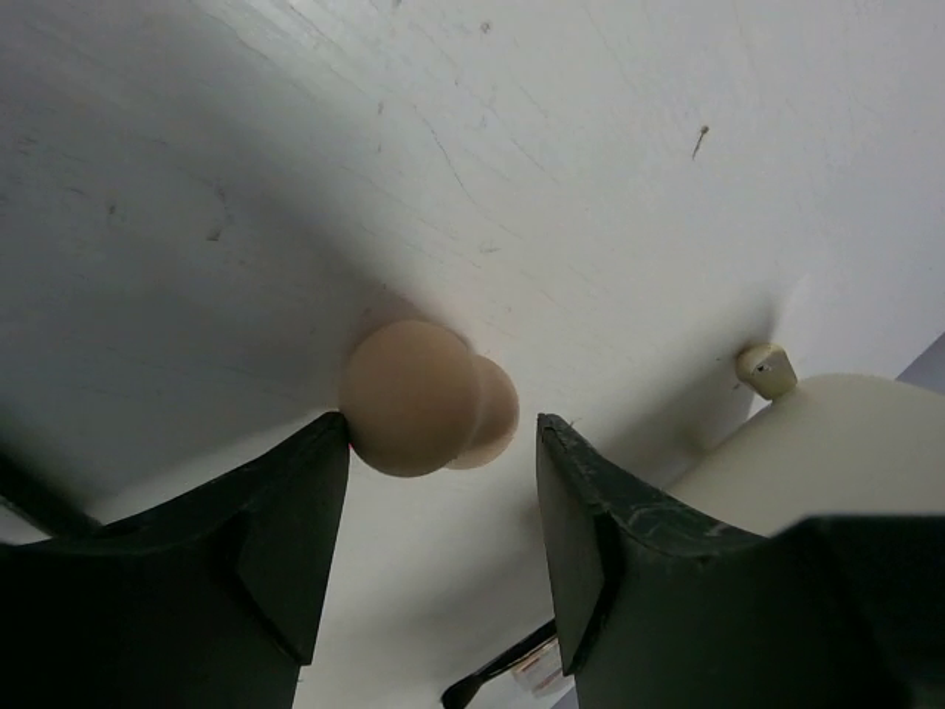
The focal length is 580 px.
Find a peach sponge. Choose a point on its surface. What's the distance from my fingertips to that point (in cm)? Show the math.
Where the fingertips would meet: pixel (440, 425), depth ≈ 14.9 cm
Peach sponge: pixel (421, 396), depth ≈ 13.8 cm
Forward = object depth − fingertip depth = 13.8 − 14.9 = -1.1 cm
Right of the fingertips ≈ -0.4 cm
Down from the fingertips ≈ -0.8 cm
Total distance = √(forward² + right² + down²) = √((-1.1)² + (-0.4)² + (-0.8)²) = 1.4 cm
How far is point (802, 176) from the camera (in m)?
0.221
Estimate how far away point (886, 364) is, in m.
0.528
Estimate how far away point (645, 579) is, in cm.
5.8
